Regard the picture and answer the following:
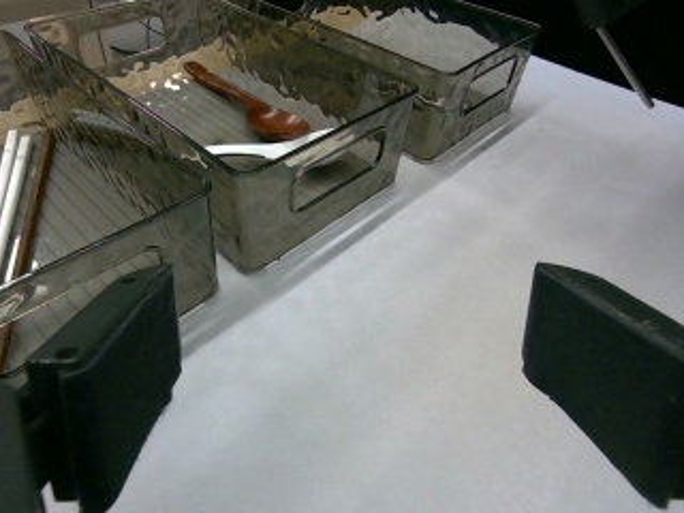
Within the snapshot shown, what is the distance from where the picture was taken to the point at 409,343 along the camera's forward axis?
26.1 cm

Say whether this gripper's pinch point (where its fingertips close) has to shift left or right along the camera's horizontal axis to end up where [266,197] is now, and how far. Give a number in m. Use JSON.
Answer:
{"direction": "left", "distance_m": 0.044}

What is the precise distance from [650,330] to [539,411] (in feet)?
0.630

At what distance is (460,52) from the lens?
0.472 meters

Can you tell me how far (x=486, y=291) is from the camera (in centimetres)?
29.4

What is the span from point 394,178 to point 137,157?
0.600 feet

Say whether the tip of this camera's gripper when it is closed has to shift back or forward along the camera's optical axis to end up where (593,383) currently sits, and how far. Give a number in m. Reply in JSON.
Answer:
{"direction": "back", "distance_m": 0.035}

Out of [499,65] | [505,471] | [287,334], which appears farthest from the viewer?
[499,65]

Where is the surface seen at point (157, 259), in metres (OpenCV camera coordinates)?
(-0.088, 0.002, 0.215)

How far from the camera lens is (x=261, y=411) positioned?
223 millimetres

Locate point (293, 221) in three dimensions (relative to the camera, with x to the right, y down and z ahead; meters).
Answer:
(-0.030, -0.021, 0.282)

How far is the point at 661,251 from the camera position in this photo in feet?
1.108

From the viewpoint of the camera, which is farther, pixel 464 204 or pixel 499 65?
pixel 499 65

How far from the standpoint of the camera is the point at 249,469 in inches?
8.03

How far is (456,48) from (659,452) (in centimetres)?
47.5

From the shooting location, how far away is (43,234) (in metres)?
0.287

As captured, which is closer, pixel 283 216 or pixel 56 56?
pixel 283 216

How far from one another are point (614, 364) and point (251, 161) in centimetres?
32.4

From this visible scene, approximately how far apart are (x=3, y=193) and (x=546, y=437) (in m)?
0.361

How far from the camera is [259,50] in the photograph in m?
0.410

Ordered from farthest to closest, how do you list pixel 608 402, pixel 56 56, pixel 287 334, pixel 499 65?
1. pixel 499 65
2. pixel 56 56
3. pixel 287 334
4. pixel 608 402

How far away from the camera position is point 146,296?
0.265 feet

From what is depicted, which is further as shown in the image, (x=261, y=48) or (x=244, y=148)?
(x=261, y=48)

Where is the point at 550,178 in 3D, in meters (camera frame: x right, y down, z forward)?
(0.170, -0.064, 0.388)

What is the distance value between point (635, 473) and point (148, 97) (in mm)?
449

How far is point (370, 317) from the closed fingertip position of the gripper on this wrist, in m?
0.159

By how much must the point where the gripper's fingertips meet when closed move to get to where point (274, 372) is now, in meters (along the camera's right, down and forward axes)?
(-0.038, 0.053, 0.125)
